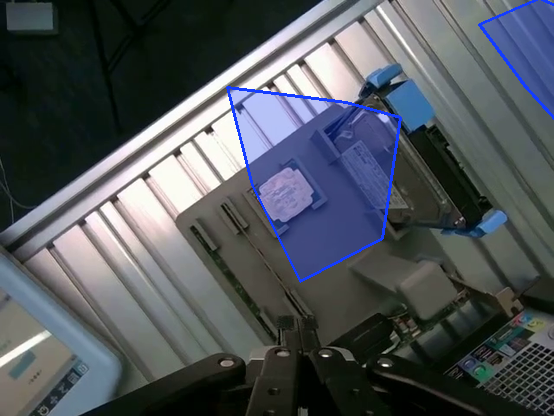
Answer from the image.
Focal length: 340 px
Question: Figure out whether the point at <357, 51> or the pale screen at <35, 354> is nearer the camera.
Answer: The pale screen at <35, 354>, it seems.

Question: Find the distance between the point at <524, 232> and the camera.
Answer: 14.2 in from the camera.

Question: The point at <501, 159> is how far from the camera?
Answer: I'd say 14.3 in.

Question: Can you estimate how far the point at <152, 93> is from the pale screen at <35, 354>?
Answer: ~40.2 in

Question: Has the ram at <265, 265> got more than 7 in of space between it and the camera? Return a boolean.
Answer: true

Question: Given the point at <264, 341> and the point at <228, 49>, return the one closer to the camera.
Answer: Closer: the point at <264, 341>

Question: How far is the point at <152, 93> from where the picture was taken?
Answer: 45.5 in.

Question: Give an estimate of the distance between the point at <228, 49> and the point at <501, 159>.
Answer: Approximately 40.5 in.

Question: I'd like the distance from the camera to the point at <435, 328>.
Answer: Its depth is about 14.1 in.

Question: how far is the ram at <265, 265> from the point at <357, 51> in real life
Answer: They're about 9.6 in apart.

